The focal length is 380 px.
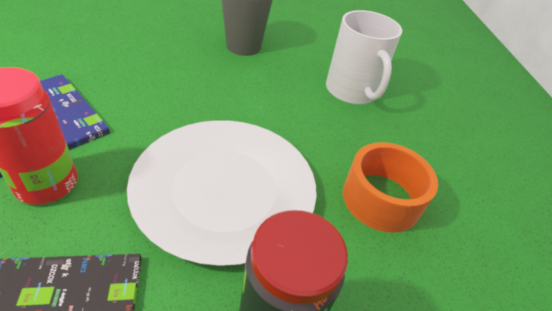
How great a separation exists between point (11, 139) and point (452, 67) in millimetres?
674

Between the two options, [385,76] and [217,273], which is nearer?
[217,273]

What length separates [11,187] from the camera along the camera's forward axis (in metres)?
0.364

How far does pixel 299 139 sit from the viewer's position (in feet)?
1.639

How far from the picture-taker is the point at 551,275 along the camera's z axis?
39.7 centimetres

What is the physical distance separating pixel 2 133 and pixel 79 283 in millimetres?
139

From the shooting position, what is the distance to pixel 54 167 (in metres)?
0.358

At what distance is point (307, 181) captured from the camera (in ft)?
1.403

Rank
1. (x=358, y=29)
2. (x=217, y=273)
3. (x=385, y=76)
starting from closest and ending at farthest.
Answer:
(x=217, y=273) → (x=385, y=76) → (x=358, y=29)

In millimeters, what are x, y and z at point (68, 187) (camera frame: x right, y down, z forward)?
(-212, 33, 386)

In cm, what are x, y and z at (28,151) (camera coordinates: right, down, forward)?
(-21.6, -0.3, 32.9)

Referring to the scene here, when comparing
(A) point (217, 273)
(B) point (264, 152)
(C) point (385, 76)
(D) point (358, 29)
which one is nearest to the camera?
(A) point (217, 273)

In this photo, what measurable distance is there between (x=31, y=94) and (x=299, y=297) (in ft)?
0.875

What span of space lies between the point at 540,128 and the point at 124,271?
2.022ft

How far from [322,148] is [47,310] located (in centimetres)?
33.8

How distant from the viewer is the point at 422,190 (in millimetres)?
423

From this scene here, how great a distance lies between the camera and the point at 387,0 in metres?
0.871

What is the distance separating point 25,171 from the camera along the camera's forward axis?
0.342m

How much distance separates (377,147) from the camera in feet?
1.423

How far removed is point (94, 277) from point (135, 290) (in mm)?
36

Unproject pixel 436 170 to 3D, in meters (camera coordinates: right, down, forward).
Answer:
(0.209, 0.020, 0.489)

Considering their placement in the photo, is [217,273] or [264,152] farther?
[264,152]

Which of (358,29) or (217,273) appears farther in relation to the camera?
(358,29)
